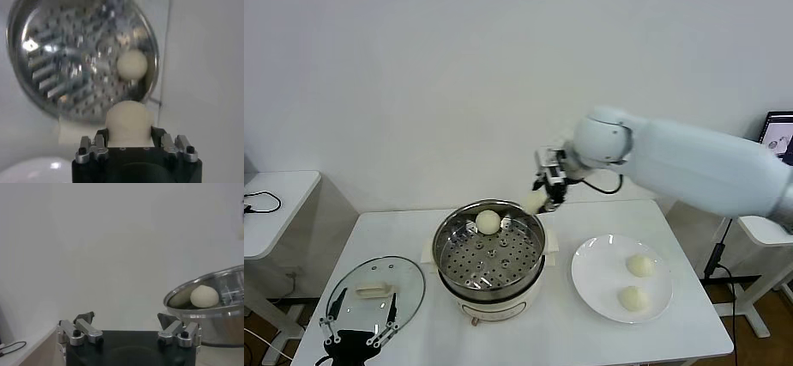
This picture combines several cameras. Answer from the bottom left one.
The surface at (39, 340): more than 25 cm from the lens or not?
yes
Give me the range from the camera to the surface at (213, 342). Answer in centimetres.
approx. 30.1 cm
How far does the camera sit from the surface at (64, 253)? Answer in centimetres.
approx. 74.9 cm
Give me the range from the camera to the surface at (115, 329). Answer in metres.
approx. 0.743 m
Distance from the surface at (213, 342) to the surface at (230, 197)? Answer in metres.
approx. 0.667 m
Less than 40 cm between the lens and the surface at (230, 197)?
no
